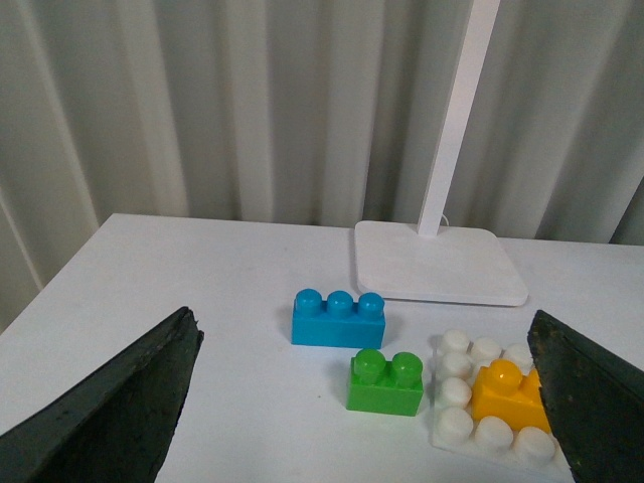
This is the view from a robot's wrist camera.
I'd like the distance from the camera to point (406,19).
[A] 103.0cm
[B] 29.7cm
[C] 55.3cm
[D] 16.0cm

[C] 55.3cm

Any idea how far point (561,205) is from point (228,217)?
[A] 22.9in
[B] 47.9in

[A] 22.9in

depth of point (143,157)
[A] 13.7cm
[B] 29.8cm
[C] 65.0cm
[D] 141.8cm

[C] 65.0cm

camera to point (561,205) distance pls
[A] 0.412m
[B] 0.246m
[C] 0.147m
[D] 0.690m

[D] 0.690m

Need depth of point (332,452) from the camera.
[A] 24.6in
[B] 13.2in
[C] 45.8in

[B] 13.2in

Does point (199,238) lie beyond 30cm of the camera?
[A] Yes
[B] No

[A] Yes

